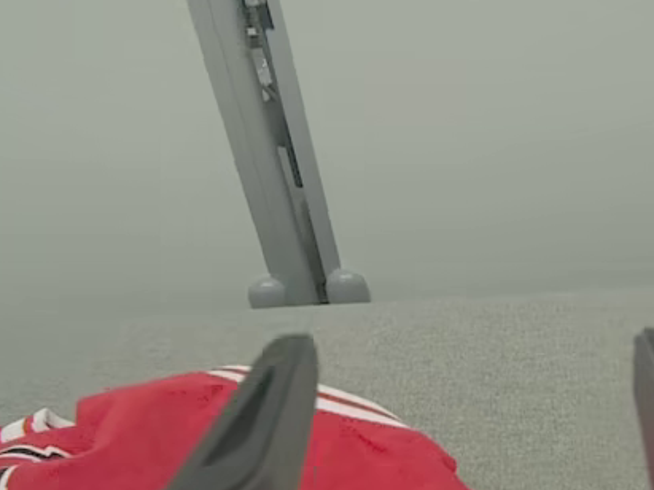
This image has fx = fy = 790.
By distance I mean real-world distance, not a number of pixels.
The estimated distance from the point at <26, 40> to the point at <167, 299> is 26.8 centimeters.
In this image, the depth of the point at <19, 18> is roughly 72.7 centimeters.
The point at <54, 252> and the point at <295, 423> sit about 79.4 centimeters from each other.
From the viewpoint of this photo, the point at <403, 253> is 75.1 centimeters away.
